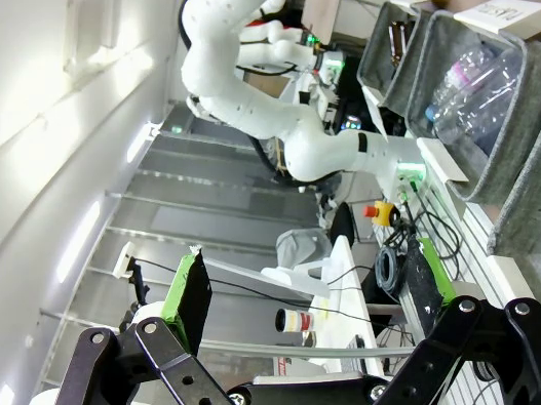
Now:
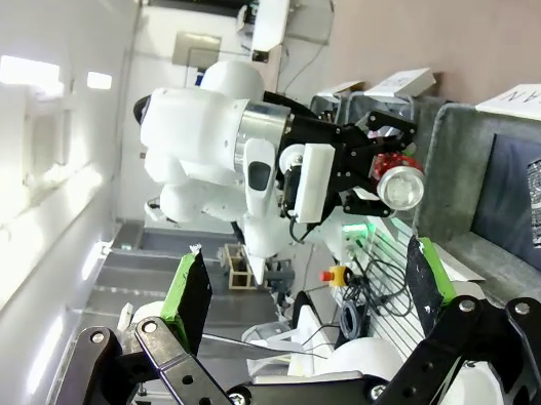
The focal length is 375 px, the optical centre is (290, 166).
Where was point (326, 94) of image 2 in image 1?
[402, 3]
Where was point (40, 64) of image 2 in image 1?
out of view
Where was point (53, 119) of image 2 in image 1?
[102, 2]
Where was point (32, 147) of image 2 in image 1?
[76, 32]
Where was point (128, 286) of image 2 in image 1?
[173, 171]
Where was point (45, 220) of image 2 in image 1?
[86, 107]
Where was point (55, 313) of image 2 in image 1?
[94, 198]
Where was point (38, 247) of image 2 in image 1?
[79, 133]
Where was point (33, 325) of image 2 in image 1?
[68, 212]
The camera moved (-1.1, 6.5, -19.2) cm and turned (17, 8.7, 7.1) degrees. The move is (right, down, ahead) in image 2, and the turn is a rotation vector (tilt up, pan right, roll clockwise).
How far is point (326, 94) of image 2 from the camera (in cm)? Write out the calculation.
Same point in image 1: (402, 3)
Lens distortion: too large to triangulate
Estimated depth ≈ 106.8 cm
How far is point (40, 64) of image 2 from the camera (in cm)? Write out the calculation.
Same point in image 1: out of view, so can't triangulate
Estimated depth ≈ 251.3 cm
